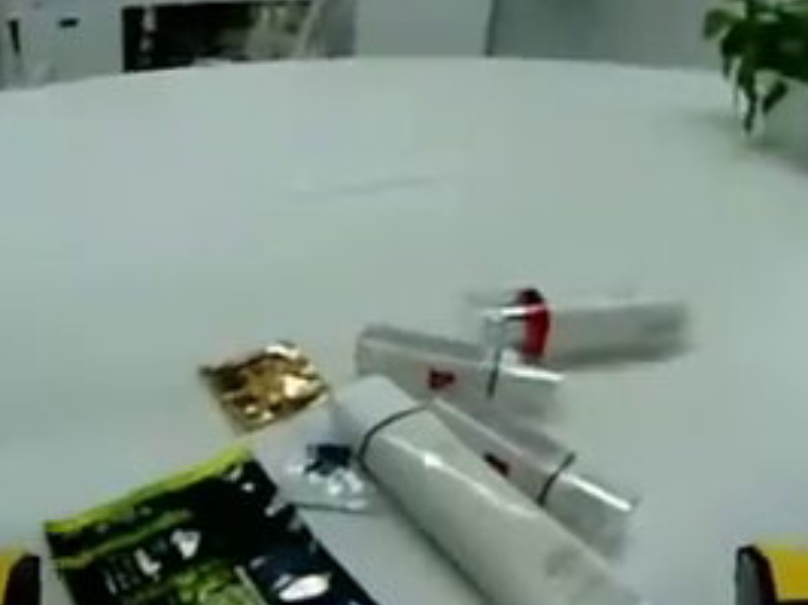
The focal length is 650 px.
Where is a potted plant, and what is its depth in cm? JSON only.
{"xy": [806, 59], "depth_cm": 84.2}
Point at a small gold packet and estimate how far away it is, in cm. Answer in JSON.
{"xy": [265, 384], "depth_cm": 37.9}
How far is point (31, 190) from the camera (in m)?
0.606
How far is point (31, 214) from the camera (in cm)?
55.8
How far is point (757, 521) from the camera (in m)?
0.296
